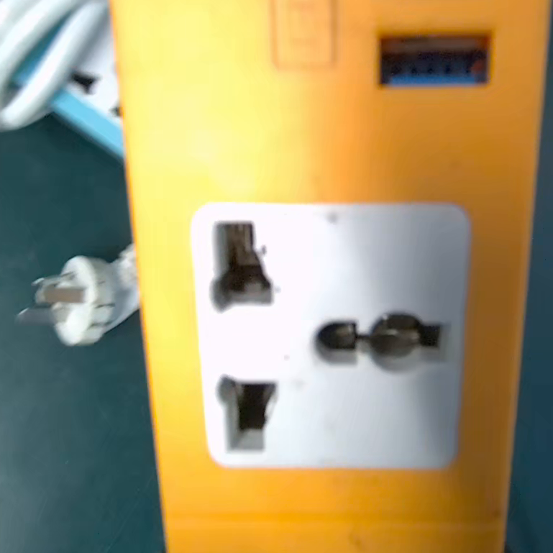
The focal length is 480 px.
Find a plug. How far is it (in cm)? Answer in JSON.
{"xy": [87, 300], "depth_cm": 20.6}
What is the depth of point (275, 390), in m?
0.065
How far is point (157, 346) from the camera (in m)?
0.063
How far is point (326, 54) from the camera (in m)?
0.055
